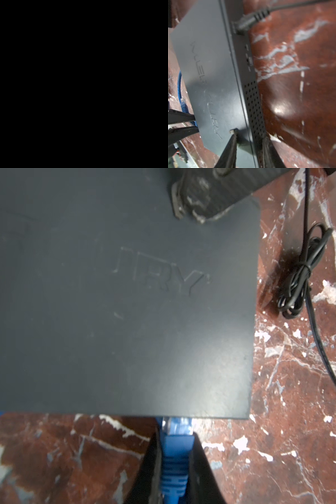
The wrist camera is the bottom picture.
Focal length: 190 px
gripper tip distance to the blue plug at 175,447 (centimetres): 1.9
